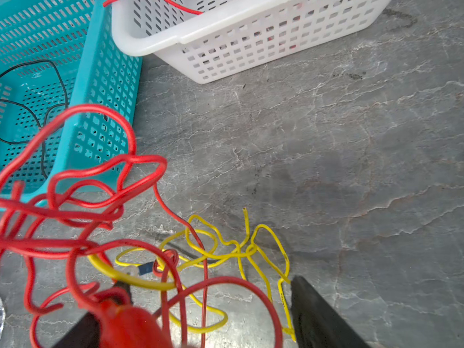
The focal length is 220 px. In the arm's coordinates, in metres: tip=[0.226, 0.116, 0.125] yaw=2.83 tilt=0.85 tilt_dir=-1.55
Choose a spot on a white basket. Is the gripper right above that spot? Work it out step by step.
White basket: pixel (253, 26)
Where the gripper would land: (252, 265)
Offset right in the image ≈ 0.025 m
Offset up in the image ≈ 0.172 m
Image right, in the arm's axes = (cos(yaw), sin(yaw)) = (cos(2.83), sin(2.83)) = (-0.952, 0.307)
Image up, in the arm's axes = (-sin(yaw), cos(yaw)) = (-0.307, -0.952)
Move = offset right × image right + offset up × image up = 0.025 × (-0.952, 0.307) + 0.172 × (-0.307, -0.952) = (-0.077, -0.156) m
Target = tip + move = (0.226, 0.116) + (-0.077, -0.156) = (0.149, -0.040) m
Distance to move = √((-0.077)² + (-0.156)²) = 0.174 m
Lined up (within 0.02 m)? 0.174 ≥ 0.02, so no
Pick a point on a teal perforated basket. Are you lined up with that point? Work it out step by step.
Teal perforated basket: pixel (50, 21)
Where the gripper would land: (252, 265)
Offset right in the image ≈ -0.247 m
Offset up in the image ≈ 0.293 m
Image right, in the arm's axes = (cos(yaw), sin(yaw)) = (cos(2.83), sin(2.83)) = (-0.952, 0.307)
Image up, in the arm's axes = (-sin(yaw), cos(yaw)) = (-0.307, -0.952)
Move = offset right × image right + offset up × image up = -0.247 × (-0.952, 0.307) + 0.293 × (-0.307, -0.952) = (0.145, -0.355) m
Target = tip + move = (0.226, 0.116) + (0.145, -0.355) = (0.371, -0.239) m
Distance to move = √(0.145² + (-0.355)²) = 0.383 m
Lined up (within 0.02 m)? 0.383 ≥ 0.02, so no
